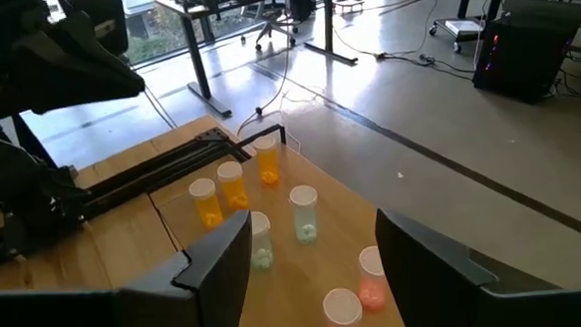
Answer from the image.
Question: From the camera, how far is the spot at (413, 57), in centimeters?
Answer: 304.5 cm

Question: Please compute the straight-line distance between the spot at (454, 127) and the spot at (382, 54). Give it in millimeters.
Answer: 1290 mm

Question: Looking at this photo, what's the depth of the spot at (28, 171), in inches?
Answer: 20.0 in

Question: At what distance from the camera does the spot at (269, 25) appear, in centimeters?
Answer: 352.2 cm

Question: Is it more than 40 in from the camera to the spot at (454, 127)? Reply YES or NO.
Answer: YES

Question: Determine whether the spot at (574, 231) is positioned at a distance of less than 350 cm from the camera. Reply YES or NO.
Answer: YES

